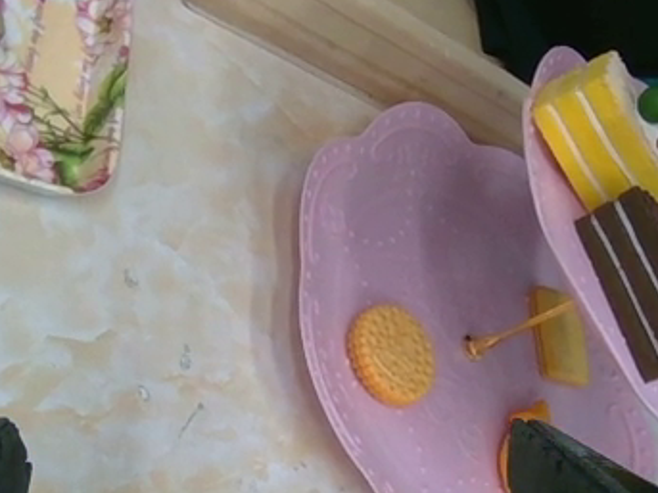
Pixel <206, 233>: less than 0.2 m from camera? Answer yes or no.
no
Is it pixel <547, 169> or pixel <96, 434> that's farther from the camera?
pixel <547, 169>
What is the distance between the camera and pixel <336, 123>, in m?
0.45 m
I need to know: is pixel <392, 298> nearer the camera than pixel <152, 396> is? Answer yes or no.
no
distance camera pixel <183, 256>
Measure in m.
0.35 m
How far apart, point to point, are pixel <96, 434> and pixel <206, 233>, in m?
0.11 m
